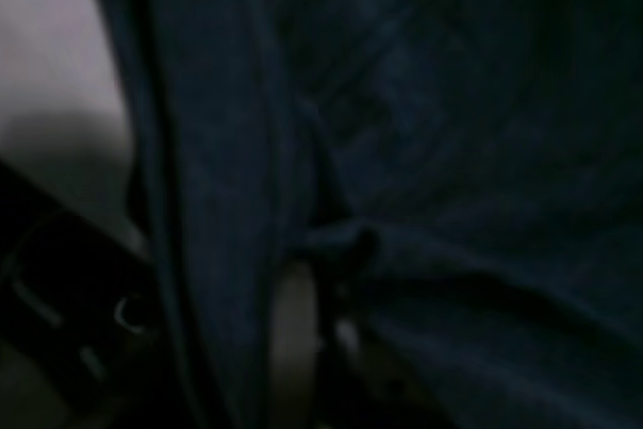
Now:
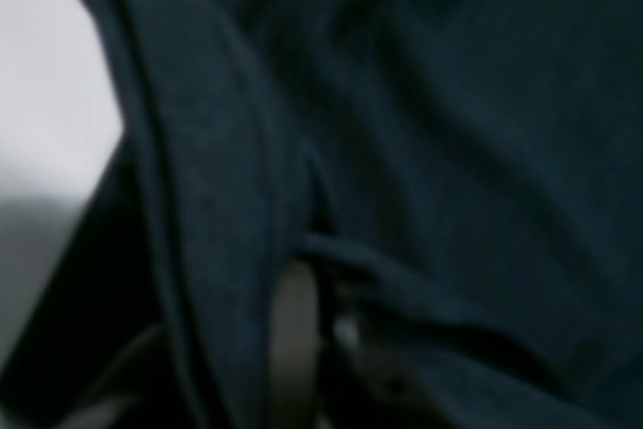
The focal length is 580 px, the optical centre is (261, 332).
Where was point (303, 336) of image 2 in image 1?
moved
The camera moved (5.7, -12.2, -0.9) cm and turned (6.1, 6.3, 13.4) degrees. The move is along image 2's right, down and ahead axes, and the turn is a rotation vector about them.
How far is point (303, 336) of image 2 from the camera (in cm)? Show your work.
In image 1: it moved, so can't triangulate
Estimated depth ~ 9.9 cm
